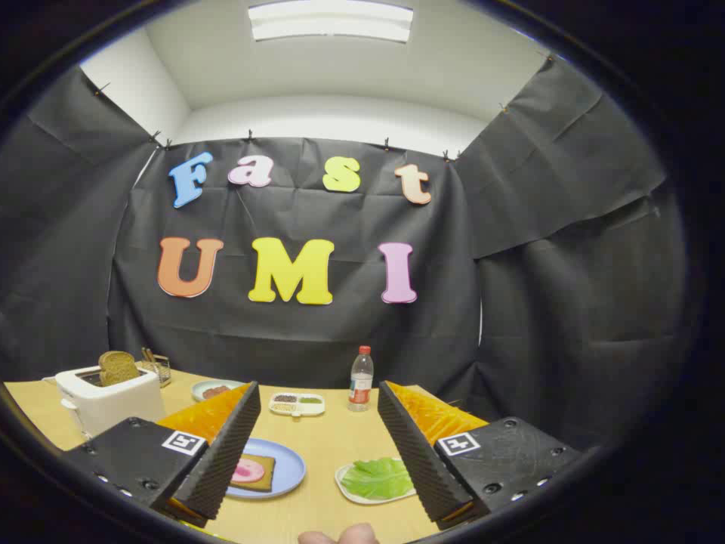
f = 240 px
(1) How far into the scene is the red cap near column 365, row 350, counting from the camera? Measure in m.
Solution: The camera is 0.64 m from the red cap near column 365, row 350.
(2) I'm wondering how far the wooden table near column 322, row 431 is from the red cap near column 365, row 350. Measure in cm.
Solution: 28 cm
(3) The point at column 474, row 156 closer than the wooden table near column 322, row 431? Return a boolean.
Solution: false
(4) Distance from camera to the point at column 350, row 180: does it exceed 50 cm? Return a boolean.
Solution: true
